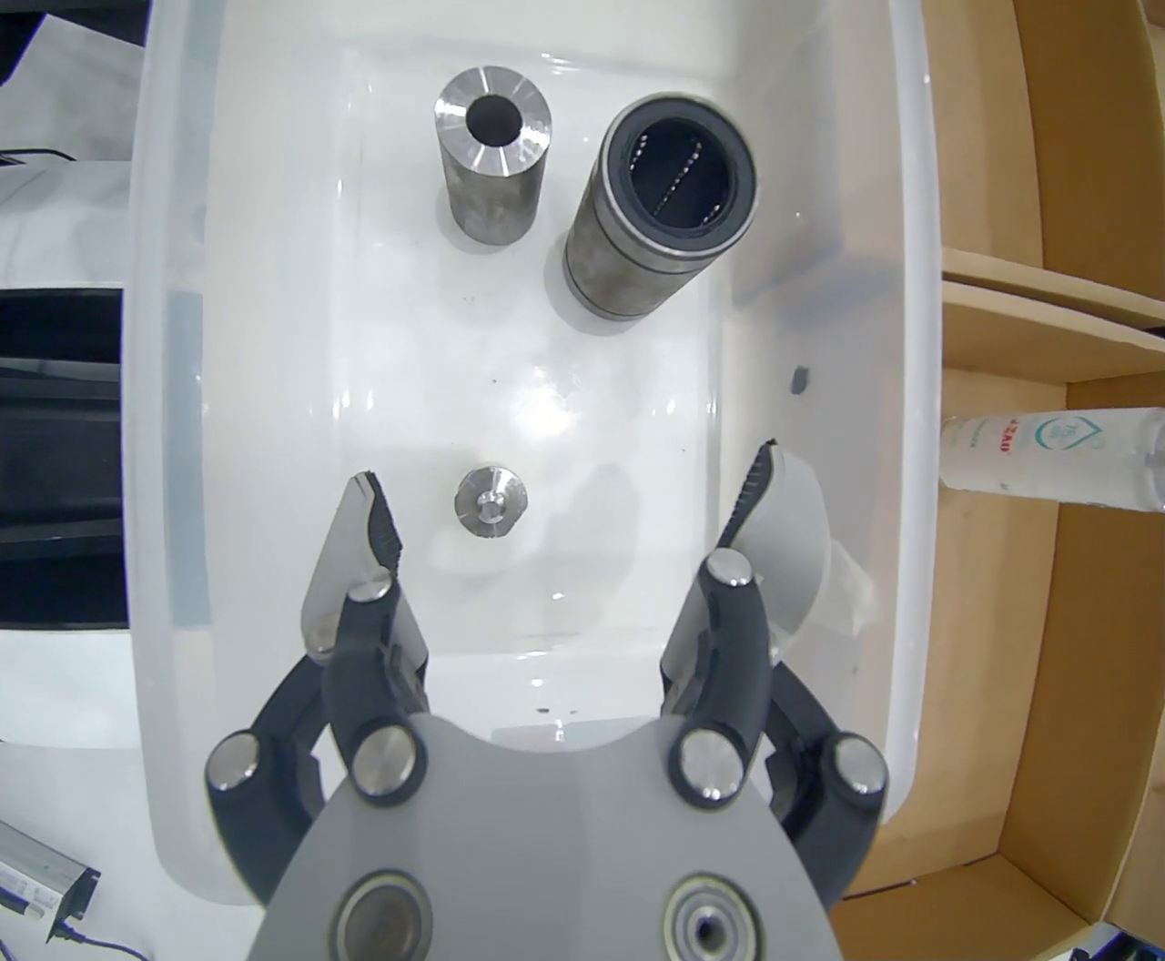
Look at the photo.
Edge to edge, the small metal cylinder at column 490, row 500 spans 2.3cm.
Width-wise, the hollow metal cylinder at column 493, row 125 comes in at 3.5cm.
